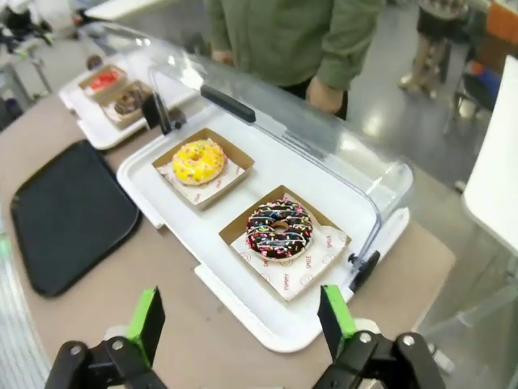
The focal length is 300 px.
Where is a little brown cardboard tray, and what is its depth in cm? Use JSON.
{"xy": [238, 158], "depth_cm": 50.0}
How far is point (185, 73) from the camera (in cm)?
37.3
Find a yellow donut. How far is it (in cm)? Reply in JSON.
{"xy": [198, 162], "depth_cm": 46.9}
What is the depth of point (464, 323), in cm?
64.9
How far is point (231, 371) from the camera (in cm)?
34.4
